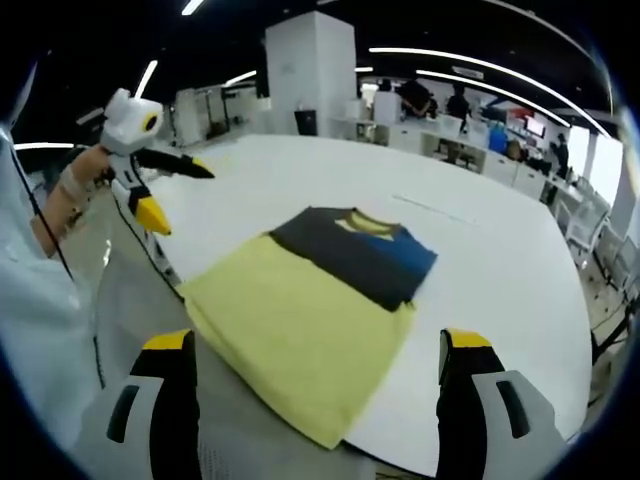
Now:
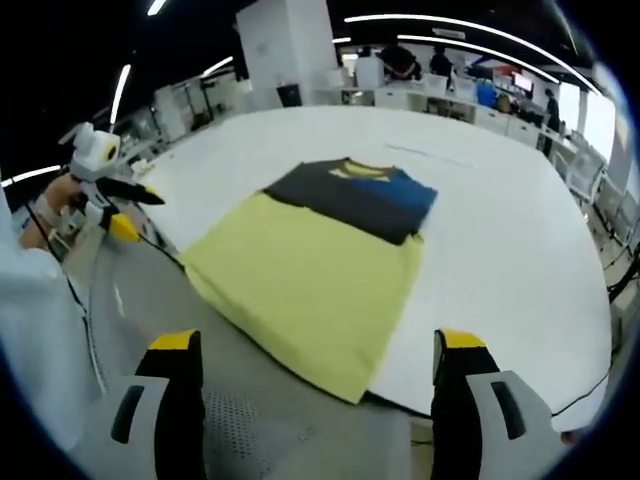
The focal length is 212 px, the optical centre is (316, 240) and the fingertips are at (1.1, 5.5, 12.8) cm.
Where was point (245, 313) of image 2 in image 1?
[239, 356]
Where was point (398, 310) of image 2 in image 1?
[382, 373]
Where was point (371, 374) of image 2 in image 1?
[348, 426]
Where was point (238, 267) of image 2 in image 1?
[237, 311]
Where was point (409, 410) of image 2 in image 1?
[378, 459]
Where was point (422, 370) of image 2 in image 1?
[395, 427]
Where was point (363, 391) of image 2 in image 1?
[339, 439]
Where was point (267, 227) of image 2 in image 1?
[269, 274]
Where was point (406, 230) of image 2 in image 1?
[401, 297]
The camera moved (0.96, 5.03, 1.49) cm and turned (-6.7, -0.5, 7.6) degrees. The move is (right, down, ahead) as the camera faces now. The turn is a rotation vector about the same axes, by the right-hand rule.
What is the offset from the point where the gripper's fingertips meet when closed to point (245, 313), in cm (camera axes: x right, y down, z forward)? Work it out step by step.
Match in image 1: (239, 356)
Lens distortion: too large to triangulate
Depth by eye ≈ 25.0 cm
Right of the camera ≈ -9.1 cm
Down from the camera ≈ 9.4 cm
Offset = (right, down, depth) - fingertips = (-9.1, 9.4, 25.0) - (1.1, 5.5, 12.8) = (-10.2, 3.9, 12.2) cm
Between the fingers? no
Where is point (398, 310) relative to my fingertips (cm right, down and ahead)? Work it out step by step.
Match in image 1: (382, 373)
Lens distortion: too large to triangulate
Depth by eye ≈ 22.2 cm
Right of the camera ≈ 9.5 cm
Down from the camera ≈ 8.1 cm
Offset = (right, down, depth) - fingertips = (9.5, 8.1, 22.2) - (1.1, 5.5, 12.8) = (8.4, 2.6, 9.4) cm
Between the fingers? no
